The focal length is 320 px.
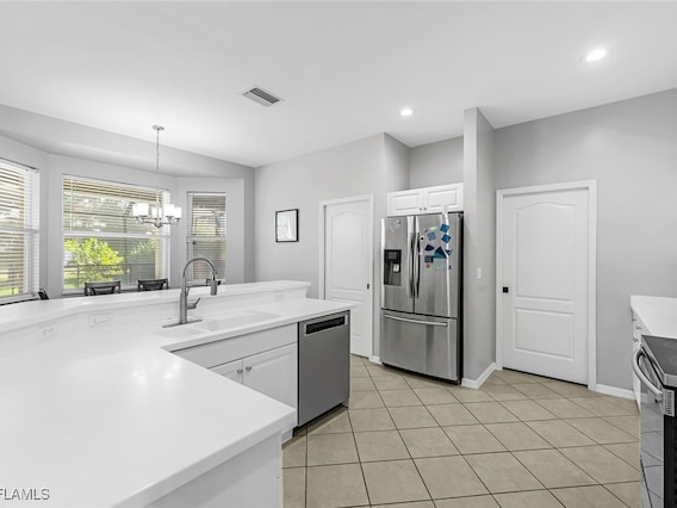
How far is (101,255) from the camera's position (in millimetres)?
4596

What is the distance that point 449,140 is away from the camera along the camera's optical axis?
13.2 feet

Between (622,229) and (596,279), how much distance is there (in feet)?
1.67

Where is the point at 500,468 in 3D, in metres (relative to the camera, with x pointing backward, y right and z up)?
(-2.00, 1.01, -1.34)

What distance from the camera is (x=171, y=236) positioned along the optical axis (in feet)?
17.2

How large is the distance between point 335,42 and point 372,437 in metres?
2.81

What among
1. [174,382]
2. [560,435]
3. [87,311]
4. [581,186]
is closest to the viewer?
[174,382]

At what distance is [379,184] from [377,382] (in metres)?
2.26

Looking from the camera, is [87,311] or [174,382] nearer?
[174,382]

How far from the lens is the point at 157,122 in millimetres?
3660

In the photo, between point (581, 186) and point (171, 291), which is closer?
point (171, 291)

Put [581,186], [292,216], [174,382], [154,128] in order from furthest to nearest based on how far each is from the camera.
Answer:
[292,216]
[154,128]
[581,186]
[174,382]

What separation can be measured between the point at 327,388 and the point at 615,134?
11.4 feet

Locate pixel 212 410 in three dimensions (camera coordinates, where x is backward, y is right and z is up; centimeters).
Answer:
(-93, -36, -45)

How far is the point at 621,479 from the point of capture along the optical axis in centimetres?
186

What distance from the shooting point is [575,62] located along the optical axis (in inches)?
93.3

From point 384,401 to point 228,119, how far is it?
3316 mm

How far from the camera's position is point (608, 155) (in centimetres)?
298

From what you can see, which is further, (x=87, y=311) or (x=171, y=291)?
(x=171, y=291)

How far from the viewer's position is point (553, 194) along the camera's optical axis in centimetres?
330

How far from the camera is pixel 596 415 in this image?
2587 millimetres

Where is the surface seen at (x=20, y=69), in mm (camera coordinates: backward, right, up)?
(-2631, -2505, 1457)

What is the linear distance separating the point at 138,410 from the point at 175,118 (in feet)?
11.4
